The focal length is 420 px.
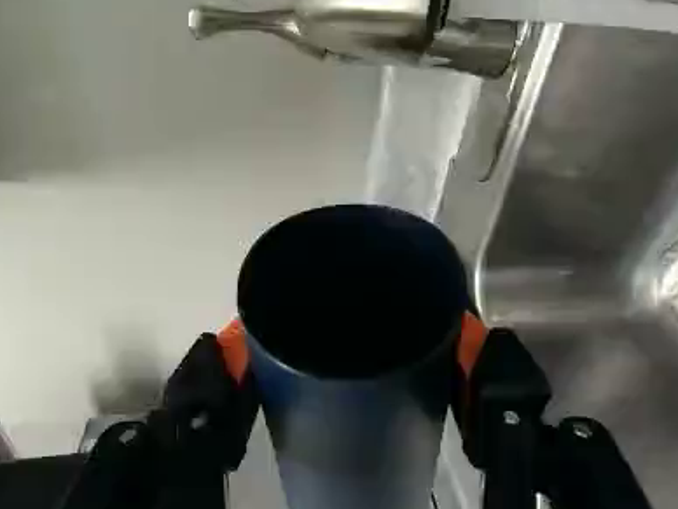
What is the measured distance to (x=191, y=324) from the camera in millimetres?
654

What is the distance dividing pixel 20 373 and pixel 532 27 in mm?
814

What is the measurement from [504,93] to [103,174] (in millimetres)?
442

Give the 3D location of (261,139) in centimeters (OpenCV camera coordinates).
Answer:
(-9.1, -13.7, 49.2)

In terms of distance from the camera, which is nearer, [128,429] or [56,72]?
[128,429]

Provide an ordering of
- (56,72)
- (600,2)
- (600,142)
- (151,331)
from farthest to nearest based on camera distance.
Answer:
(151,331) → (56,72) → (600,142) → (600,2)

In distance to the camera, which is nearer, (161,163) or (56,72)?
(56,72)

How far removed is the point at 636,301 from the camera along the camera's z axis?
1.465ft

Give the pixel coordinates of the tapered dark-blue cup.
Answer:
(355, 443)

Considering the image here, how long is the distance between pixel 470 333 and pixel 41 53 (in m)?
0.480

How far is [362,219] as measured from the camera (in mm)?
154

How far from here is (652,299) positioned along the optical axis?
43.8 centimetres

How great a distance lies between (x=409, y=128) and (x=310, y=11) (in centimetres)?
32.0

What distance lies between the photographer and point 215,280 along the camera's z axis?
1.999ft

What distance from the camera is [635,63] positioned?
1.070 feet

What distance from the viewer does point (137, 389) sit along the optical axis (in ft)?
2.375

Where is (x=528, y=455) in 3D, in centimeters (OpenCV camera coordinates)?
(5.1, 5.4, 11.3)

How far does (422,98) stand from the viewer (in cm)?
46.1
